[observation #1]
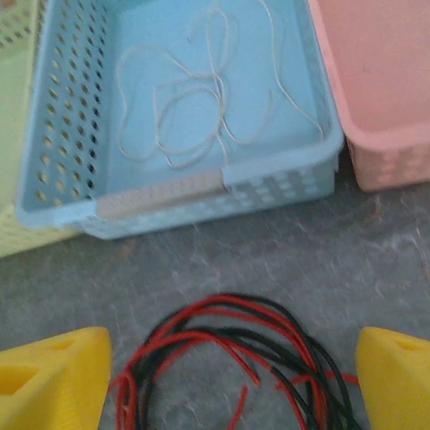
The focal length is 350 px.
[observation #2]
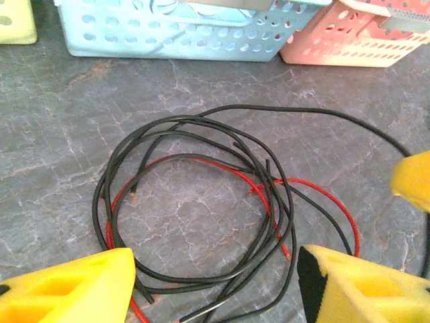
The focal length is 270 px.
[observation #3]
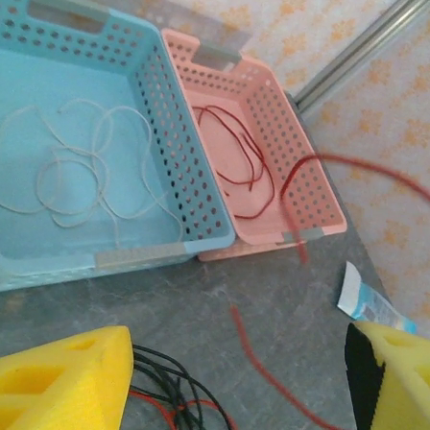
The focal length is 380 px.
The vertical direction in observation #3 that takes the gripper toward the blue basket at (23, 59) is up.
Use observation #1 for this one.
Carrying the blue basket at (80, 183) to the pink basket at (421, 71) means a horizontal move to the right in the frame.
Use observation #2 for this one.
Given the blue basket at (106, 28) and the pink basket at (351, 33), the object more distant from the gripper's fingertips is the pink basket.
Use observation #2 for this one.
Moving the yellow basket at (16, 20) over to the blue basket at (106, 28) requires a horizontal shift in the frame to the right.
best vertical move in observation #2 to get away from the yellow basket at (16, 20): down
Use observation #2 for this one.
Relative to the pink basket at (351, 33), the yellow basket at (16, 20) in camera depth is closer.
